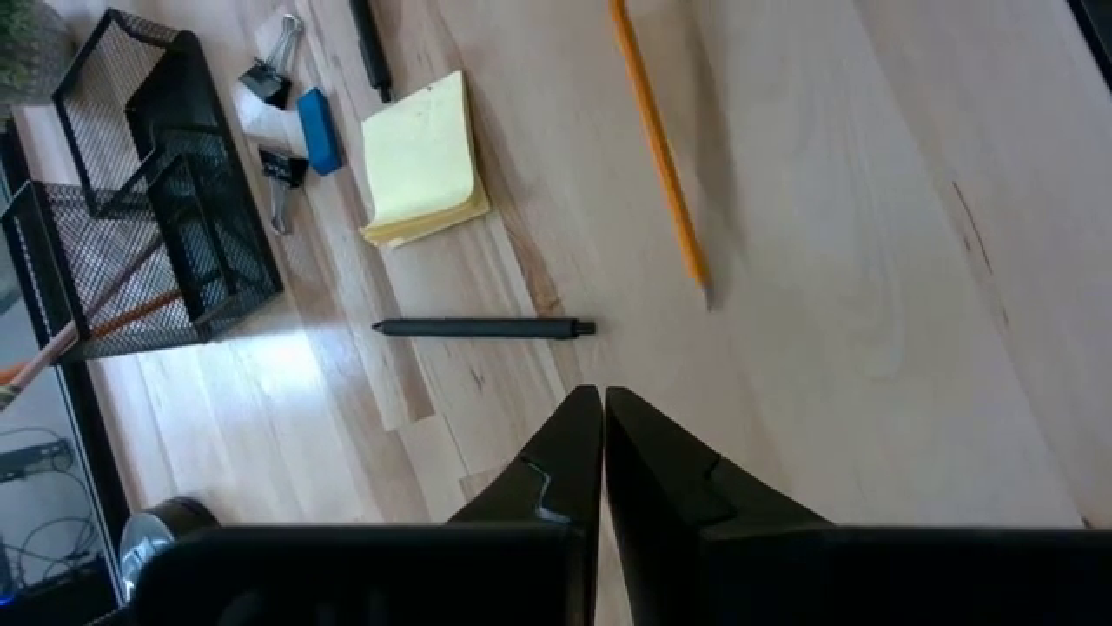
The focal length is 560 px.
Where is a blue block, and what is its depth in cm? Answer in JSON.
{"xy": [318, 127], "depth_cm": 34.2}
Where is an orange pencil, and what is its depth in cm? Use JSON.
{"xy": [628, 37], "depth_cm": 24.4}
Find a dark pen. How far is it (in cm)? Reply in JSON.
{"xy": [376, 66], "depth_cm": 31.6}
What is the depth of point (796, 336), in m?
0.228
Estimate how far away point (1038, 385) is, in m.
0.192
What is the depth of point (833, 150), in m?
0.215
